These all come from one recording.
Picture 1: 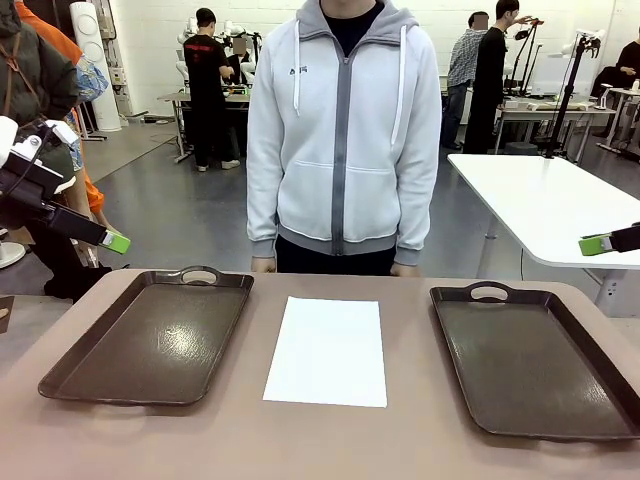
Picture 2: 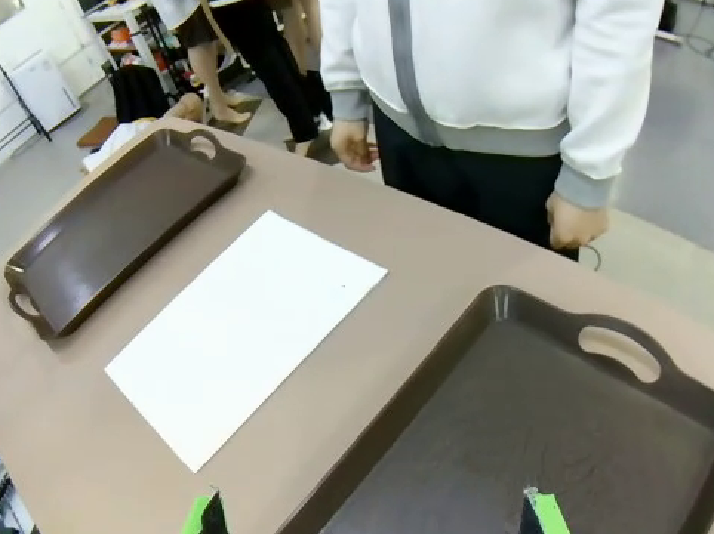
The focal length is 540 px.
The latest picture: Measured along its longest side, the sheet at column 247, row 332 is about 12 in.
